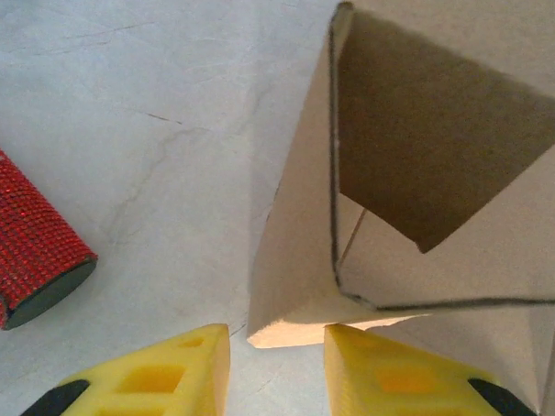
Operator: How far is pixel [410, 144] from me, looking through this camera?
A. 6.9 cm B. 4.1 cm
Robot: A
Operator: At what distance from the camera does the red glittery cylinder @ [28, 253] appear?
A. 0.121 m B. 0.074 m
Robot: A
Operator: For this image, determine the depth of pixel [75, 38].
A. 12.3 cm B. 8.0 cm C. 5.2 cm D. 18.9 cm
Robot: D
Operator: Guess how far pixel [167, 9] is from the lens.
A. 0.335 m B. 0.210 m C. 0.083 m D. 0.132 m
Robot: B
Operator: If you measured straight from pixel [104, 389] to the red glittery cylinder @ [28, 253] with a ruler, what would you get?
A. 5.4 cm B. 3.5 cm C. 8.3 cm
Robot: C
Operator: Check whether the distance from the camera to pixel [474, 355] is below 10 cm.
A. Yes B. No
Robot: B
